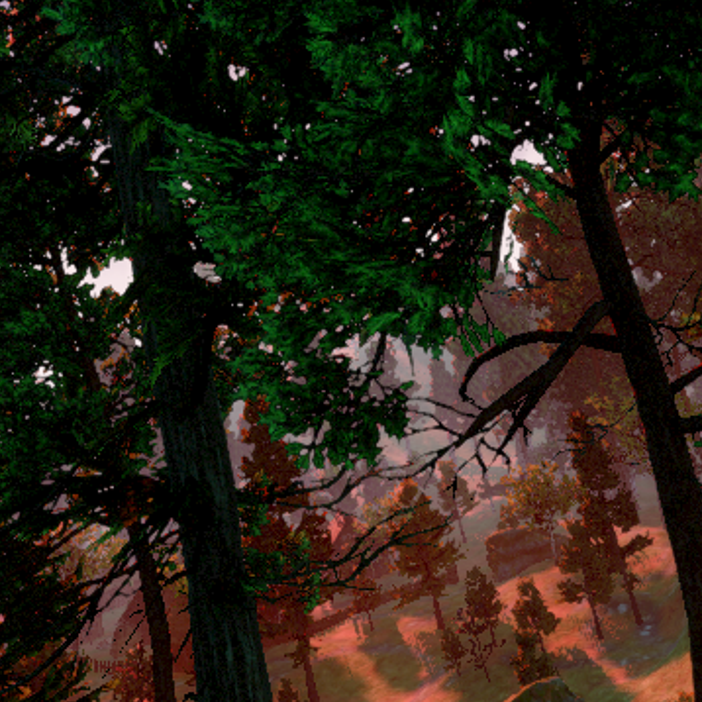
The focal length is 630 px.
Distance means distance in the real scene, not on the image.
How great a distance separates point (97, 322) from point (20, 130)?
17.0ft

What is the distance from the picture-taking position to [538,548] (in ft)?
210

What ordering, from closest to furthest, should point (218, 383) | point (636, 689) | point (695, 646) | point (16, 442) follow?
point (695, 646) < point (16, 442) < point (218, 383) < point (636, 689)

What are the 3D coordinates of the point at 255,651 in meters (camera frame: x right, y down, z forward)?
(-1.85, 6.33, 13.98)

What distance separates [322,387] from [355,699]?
52.7 meters

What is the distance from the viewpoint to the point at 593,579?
46433mm

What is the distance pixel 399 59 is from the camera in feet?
11.0

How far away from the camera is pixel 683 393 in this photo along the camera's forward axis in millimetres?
65506

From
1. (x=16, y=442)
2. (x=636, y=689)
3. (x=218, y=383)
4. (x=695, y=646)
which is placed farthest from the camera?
(x=636, y=689)

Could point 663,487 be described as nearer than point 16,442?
Yes

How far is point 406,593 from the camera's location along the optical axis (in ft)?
190

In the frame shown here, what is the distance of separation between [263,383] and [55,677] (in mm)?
22181

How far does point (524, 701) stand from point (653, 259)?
51214 millimetres

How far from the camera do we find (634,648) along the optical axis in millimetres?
42130

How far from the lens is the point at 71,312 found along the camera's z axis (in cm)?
2190

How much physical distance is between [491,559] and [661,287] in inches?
1371

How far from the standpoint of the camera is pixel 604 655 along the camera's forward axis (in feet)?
139

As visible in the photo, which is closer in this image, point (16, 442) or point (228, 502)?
point (228, 502)

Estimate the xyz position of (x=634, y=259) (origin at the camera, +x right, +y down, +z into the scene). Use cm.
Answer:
(3060, -980, 6302)

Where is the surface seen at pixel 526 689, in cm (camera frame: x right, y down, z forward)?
(790, 1481, 2723)

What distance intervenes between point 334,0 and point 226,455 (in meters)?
12.5

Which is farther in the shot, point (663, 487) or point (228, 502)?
point (228, 502)

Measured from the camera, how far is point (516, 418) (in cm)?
486
